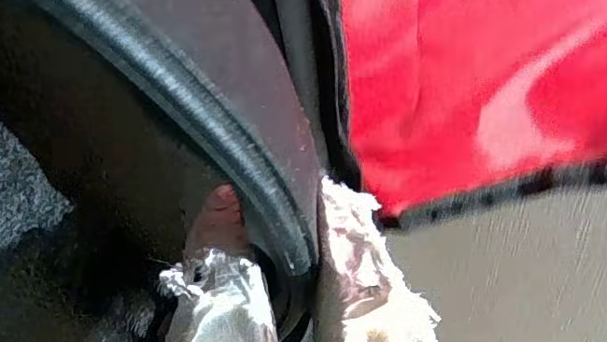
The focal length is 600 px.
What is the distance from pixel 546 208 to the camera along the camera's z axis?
13.42 inches

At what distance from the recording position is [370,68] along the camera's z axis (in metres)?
0.237

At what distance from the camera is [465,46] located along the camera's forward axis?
24.3cm

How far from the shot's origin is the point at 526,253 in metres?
0.366

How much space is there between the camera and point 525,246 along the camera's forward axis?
36.4cm

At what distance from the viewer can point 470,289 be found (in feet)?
1.317

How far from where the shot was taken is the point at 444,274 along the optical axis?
40.1 cm

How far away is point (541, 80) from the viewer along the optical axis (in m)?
0.251

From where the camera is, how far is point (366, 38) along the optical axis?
0.228 metres
